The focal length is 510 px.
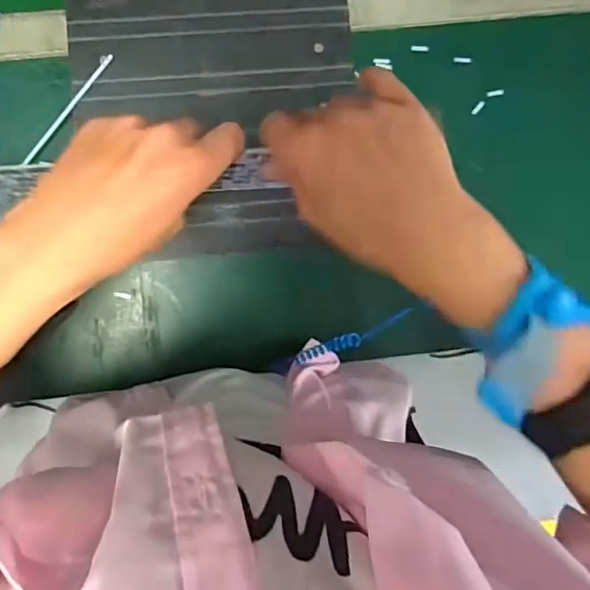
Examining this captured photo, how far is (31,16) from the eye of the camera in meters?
0.40

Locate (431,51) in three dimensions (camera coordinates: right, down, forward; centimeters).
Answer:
(12.5, -22.8, 48.0)

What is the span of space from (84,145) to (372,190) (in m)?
0.13

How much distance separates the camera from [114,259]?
8.13 inches

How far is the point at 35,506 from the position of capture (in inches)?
9.29

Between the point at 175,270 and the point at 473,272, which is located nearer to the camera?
the point at 473,272

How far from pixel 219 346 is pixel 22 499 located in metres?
0.23

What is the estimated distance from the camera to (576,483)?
29.0cm

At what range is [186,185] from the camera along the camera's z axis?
21.8 cm

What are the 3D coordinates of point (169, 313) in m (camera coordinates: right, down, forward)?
(-0.112, 0.016, 0.449)

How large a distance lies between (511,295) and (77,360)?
0.34 meters

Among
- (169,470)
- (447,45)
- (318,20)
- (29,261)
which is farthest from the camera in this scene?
(447,45)

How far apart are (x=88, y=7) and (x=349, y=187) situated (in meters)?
0.33

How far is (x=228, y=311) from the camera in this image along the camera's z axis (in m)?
0.46

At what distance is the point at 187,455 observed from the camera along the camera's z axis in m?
0.24

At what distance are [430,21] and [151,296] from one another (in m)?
0.36

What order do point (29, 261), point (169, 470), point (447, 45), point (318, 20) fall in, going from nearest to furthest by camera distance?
point (29, 261)
point (169, 470)
point (318, 20)
point (447, 45)

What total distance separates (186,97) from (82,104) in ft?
0.29

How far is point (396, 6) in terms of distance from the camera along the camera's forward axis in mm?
463

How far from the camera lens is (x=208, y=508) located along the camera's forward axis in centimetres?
21.1

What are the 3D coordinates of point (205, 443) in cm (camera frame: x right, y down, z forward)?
(-4.2, 6.6, 24.3)

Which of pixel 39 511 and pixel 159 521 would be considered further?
pixel 39 511

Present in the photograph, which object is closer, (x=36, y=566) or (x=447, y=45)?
(x=36, y=566)
